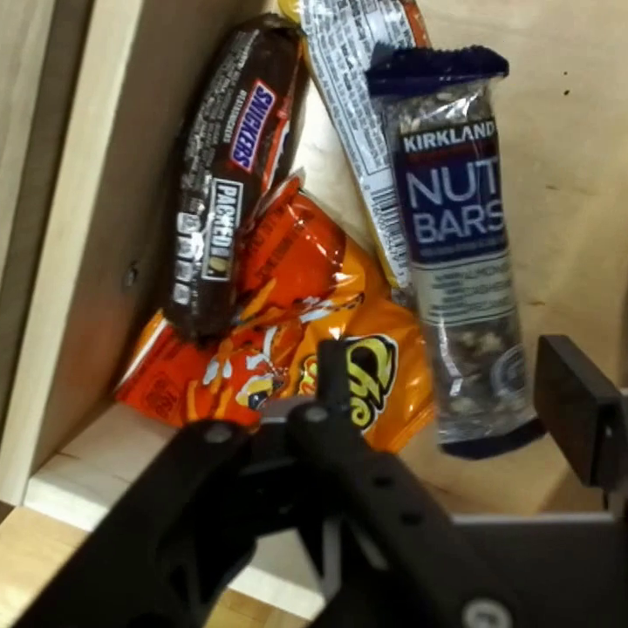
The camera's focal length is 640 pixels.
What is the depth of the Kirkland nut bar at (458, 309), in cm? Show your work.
Actual size ≈ 13.8 cm
Edges: (434, 49), (473, 459)
Apparent size = √((473 − 434)² + (459 − 49)²) = 412 px
Depth = focal length × actual size / apparent size = 640 × 13.8 / 412 = 21.4 cm
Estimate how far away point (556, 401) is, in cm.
15.4
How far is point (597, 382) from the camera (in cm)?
13.9
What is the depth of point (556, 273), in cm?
25.7
